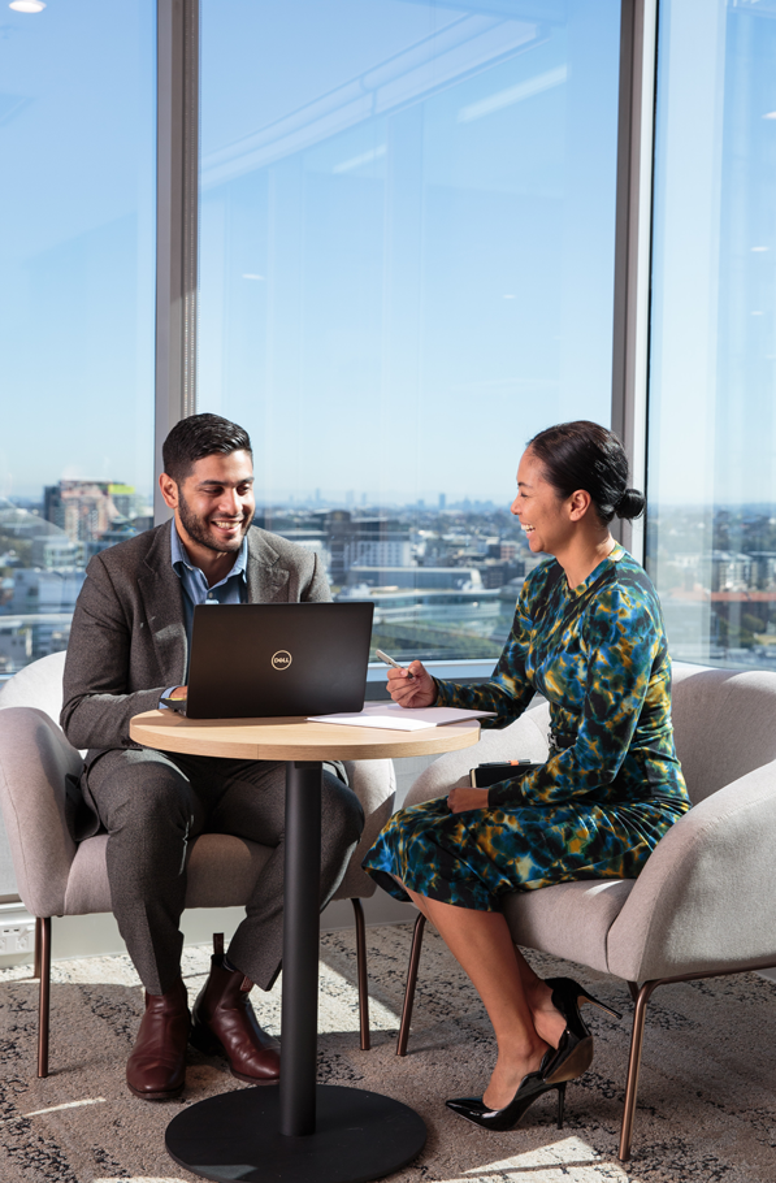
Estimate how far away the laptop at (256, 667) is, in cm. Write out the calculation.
Endpoints: (166, 702), (364, 699)
Actual size ~ 33.7 cm
Size in the image = sqrt((364 - 166)**2 + (702 - 699)**2) = 198 px
Focal length ~ 1130 px
Distance = focal length * actual size / size in the image = 1130 * 33.7 / 198 = 192.3 cm
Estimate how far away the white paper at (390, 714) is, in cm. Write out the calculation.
Endpoints: (308, 718), (495, 714)
Actual size ~ 34.1 cm
Size in the image = sqrt((495 - 308)**2 + (718 - 714)**2) = 187 px
Distance = focal length * actual size / size in the image = 1130 * 34.1 / 187 = 206.1 cm
